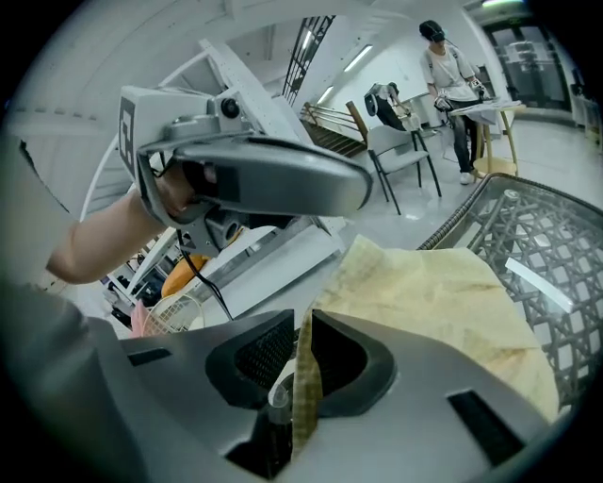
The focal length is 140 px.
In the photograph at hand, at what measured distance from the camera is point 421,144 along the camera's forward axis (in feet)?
2.96

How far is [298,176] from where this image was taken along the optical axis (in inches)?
3.01

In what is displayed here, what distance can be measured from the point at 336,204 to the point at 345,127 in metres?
4.99

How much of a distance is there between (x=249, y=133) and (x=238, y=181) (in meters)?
0.08

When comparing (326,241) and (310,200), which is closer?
(310,200)

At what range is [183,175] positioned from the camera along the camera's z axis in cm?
9.0

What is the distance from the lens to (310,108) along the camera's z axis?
4.24 metres

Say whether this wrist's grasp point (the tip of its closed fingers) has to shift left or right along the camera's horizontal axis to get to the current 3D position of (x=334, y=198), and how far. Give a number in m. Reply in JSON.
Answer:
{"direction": "right", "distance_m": 0.027}

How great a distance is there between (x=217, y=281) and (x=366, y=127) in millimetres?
4703

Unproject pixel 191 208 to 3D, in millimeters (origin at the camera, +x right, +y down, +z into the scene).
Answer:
(-100, -30, 108)

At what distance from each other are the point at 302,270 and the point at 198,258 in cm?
87.3

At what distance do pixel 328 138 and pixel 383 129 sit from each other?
3.29 m

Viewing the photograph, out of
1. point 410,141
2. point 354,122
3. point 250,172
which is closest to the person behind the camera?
point 250,172

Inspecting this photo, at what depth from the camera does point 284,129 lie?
107.9 centimetres

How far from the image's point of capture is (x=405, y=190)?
1.41 meters

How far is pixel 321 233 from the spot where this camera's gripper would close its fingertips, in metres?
1.33

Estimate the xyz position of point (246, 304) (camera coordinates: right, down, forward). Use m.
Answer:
(-0.532, 0.587, 1.234)

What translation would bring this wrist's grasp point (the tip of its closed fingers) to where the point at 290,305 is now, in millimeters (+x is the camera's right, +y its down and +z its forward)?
(-98, 493, 1067)

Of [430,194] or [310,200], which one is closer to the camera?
[310,200]

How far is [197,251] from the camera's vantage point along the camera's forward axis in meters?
0.13

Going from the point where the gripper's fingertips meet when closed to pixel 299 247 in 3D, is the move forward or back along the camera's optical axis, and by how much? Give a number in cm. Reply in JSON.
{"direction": "forward", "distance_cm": 134.2}

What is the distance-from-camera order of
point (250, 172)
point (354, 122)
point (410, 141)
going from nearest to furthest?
point (250, 172) < point (410, 141) < point (354, 122)

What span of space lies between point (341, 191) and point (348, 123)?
4868mm

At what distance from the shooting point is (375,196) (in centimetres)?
166.3

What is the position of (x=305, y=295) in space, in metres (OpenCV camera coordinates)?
(0.024, 0.458, 1.172)

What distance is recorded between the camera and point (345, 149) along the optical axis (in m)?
3.32

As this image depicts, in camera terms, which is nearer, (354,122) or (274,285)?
(274,285)
